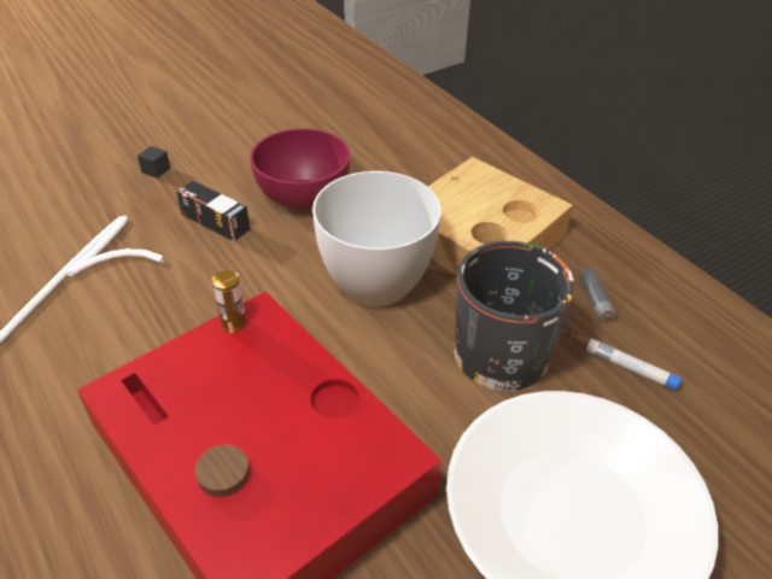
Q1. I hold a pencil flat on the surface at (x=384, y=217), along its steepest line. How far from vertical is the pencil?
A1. 15°

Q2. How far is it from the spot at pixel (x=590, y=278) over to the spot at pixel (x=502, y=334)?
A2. 14.9 cm

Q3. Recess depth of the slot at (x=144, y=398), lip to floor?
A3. 1.8 cm

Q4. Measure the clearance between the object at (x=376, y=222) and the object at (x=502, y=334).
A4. 3.6 cm

